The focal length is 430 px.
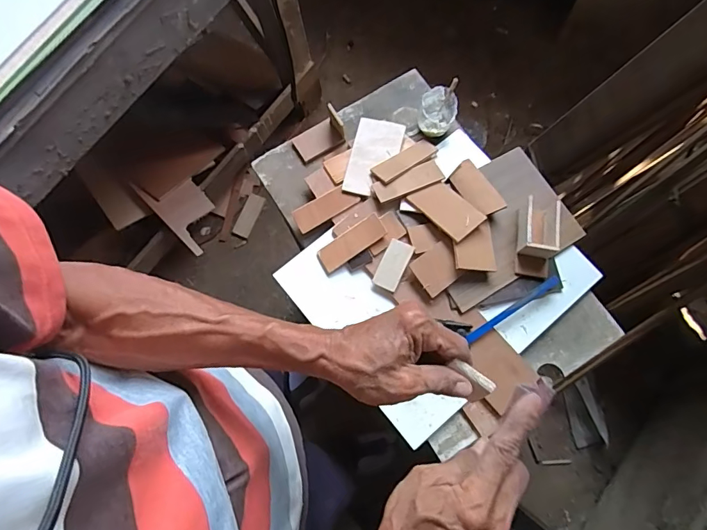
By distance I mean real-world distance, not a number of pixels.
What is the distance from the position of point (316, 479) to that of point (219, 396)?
0.918 feet

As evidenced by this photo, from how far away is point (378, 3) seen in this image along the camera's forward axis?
1.496m

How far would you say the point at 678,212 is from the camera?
0.885m

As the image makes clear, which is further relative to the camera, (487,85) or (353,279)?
(487,85)

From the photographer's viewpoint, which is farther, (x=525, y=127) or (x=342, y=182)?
(x=525, y=127)

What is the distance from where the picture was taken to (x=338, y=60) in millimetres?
1485

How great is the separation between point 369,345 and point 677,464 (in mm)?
1014

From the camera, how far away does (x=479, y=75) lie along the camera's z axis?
148.3 cm

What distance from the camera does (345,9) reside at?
1528 mm

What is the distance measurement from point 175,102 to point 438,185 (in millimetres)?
967

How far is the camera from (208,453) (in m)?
0.322

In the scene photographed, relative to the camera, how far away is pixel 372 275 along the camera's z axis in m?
0.680

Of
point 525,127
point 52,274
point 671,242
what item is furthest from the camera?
point 525,127

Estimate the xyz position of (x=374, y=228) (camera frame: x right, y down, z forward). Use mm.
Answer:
(32, -56, 679)

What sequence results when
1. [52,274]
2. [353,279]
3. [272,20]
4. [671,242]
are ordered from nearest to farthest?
[52,274], [353,279], [671,242], [272,20]

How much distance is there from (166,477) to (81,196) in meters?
1.061

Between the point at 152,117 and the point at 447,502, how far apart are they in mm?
1280

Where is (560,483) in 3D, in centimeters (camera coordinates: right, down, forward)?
(56.1, 59.2, 117.7)

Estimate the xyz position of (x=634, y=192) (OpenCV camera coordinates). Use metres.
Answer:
(0.619, -0.159, 0.958)

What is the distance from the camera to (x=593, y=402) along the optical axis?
3.808 feet

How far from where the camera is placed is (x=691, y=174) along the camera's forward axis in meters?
0.799

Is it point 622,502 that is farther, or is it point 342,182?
point 622,502

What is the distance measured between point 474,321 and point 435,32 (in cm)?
113.2
